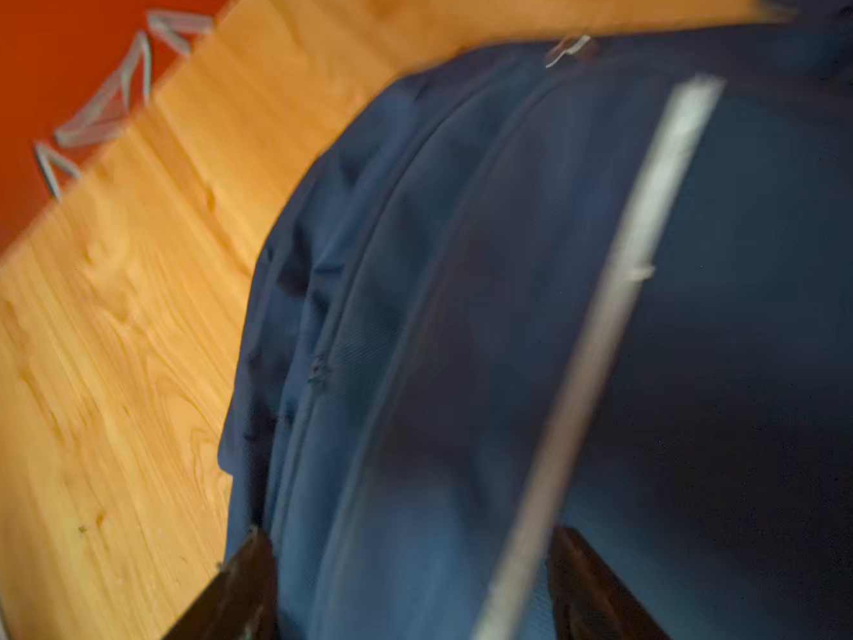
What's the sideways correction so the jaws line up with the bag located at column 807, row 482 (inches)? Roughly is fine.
right: 4

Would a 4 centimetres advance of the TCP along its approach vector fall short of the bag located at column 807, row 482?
No

